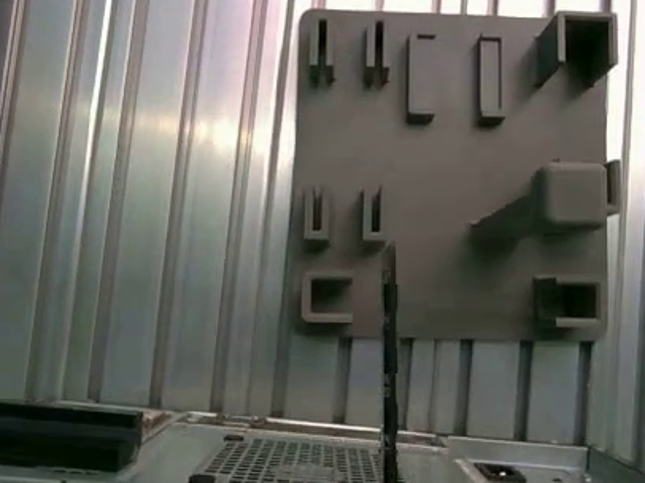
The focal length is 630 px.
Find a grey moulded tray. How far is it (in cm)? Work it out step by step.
Pixel: (453, 146)
Edges: (295, 174), (619, 176)
Apparent size = sqrt((619 - 295)**2 + (176 - 174)**2) = 324 px
True size ~ 20.0 cm
Depth = focal length * true size / apparent size = 630 * 20.0 / 324 = 38.9 cm
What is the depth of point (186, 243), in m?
0.41
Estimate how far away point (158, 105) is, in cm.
41.7
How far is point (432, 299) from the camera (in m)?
0.41
